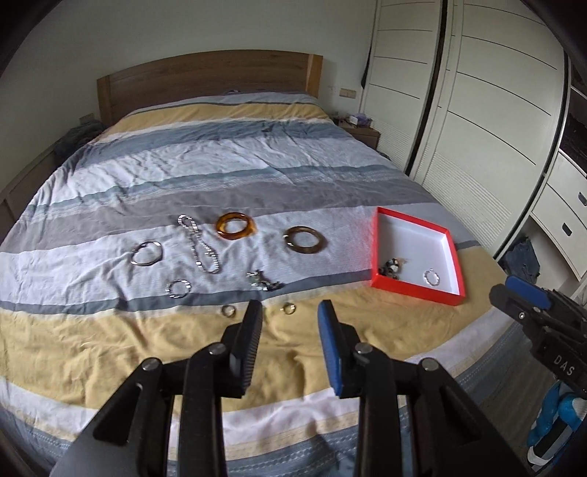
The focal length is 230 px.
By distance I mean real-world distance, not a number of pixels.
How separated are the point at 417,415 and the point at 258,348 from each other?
26.5cm

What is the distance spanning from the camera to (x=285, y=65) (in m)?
1.35

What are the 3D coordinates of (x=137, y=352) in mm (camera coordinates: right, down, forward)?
(-220, 151, 243)

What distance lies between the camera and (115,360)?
0.730ft

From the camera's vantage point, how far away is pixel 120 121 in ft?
3.27

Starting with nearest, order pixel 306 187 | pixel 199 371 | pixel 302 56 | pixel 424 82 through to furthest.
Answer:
pixel 199 371 < pixel 306 187 < pixel 424 82 < pixel 302 56

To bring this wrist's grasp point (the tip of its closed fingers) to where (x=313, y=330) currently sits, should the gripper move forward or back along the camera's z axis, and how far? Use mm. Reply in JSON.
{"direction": "forward", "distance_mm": 185}

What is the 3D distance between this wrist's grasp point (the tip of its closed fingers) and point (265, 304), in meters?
0.22

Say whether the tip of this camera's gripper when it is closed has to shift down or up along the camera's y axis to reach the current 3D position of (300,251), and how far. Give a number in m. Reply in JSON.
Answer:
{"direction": "up", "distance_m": 0.027}

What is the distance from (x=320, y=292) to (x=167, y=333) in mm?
250

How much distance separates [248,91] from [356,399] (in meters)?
1.83

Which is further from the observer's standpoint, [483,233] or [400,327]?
[483,233]

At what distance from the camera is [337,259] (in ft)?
1.37

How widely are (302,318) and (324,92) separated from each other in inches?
79.05

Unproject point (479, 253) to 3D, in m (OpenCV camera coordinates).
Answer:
(0.545, 0.018, 0.480)

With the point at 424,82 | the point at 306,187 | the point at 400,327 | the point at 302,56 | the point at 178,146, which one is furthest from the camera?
the point at 302,56

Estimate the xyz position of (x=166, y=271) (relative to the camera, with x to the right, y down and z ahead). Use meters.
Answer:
(-0.220, 0.044, 0.356)

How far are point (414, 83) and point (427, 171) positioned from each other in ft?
2.25

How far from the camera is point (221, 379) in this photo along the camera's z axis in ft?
0.22

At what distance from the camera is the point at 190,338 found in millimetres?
278

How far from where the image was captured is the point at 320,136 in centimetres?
101.7

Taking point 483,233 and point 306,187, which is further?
point 483,233

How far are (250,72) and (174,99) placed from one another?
611 millimetres

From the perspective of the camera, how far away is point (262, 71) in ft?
4.42

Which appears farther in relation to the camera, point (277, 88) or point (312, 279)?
point (277, 88)

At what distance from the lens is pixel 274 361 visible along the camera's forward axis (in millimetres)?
274

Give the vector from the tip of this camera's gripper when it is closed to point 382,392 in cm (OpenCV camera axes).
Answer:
(2.9, 1.1, -7.4)
